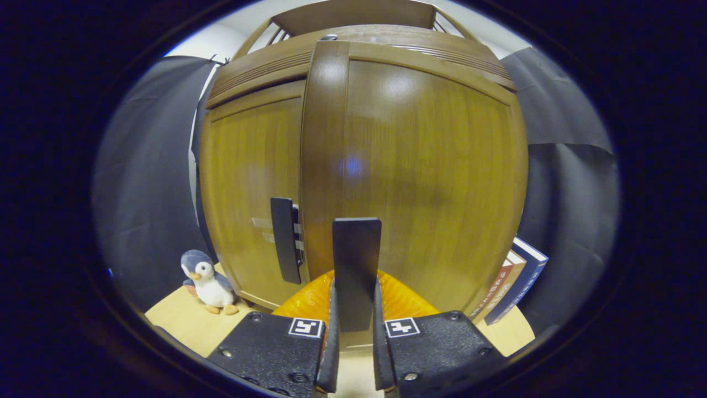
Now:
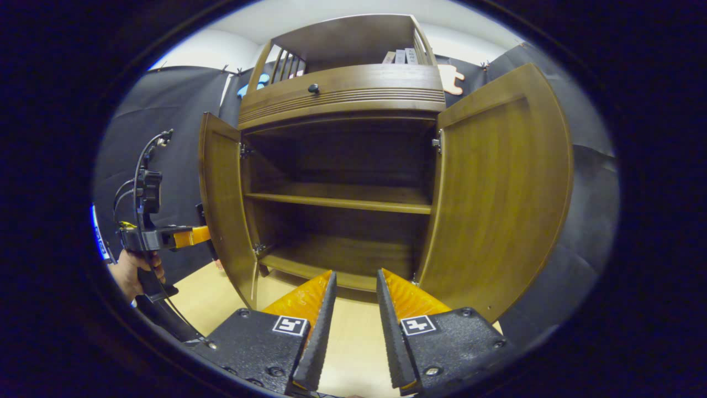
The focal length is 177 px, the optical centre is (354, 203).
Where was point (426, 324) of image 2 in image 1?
on the gripper
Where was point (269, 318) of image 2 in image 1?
on the gripper
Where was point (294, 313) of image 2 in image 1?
on the gripper
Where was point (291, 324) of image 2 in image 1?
on the gripper
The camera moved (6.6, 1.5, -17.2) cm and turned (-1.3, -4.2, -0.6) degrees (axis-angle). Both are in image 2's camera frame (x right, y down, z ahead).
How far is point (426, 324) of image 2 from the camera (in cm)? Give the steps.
In image 1: it moves with the camera, so can't triangulate
Depth ≈ 6.0 cm
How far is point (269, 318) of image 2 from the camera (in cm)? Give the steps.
In image 1: it moves with the camera, so can't triangulate
Depth ≈ 6.3 cm
